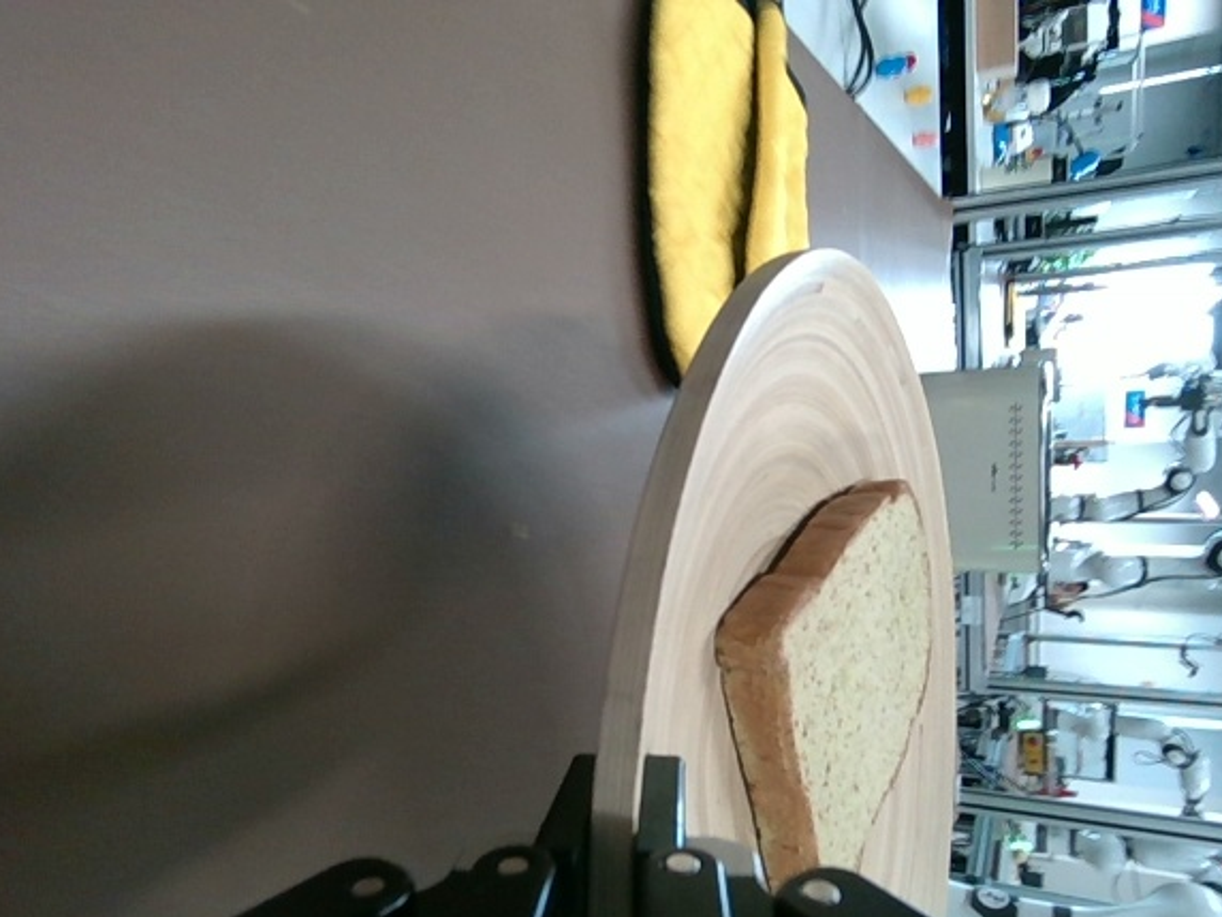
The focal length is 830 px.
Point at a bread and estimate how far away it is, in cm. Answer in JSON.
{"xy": [825, 642], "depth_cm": 25.0}
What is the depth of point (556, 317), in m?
0.349
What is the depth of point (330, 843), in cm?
24.0
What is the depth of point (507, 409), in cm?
31.9
